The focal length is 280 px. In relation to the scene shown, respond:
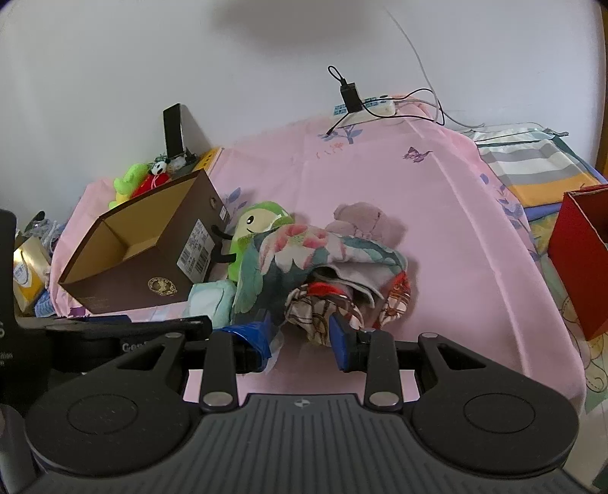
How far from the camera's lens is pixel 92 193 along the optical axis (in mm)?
819

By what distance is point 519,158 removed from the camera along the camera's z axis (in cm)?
49.3

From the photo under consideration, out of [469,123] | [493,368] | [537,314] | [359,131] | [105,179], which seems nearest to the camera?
[493,368]

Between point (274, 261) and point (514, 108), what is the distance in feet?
3.02

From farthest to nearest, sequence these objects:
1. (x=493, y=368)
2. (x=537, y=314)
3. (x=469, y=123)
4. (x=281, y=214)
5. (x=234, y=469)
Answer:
1. (x=469, y=123)
2. (x=281, y=214)
3. (x=537, y=314)
4. (x=493, y=368)
5. (x=234, y=469)

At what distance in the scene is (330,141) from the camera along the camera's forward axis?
59.7cm

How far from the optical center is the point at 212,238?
1.461 feet

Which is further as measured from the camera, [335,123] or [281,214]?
[335,123]

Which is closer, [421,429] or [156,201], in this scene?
[421,429]

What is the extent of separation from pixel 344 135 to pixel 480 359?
600 millimetres

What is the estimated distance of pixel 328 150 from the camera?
0.57 meters

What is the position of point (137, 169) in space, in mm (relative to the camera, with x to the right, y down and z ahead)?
(-543, -259, 786)

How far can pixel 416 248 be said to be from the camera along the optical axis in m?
0.32

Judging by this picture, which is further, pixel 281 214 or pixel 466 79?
pixel 466 79

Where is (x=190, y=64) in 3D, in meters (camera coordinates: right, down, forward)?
(-0.316, -0.512, 0.618)

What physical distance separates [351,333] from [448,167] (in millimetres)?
399

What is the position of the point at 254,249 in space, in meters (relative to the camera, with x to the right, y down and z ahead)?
(-0.044, 0.000, 0.248)

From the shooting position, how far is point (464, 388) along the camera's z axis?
0.06m

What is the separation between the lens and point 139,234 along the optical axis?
1.829ft

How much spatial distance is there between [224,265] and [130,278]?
0.15 metres

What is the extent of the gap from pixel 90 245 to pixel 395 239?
0.59 m

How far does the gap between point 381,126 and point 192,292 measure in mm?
515

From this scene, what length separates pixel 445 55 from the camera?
1.856 feet
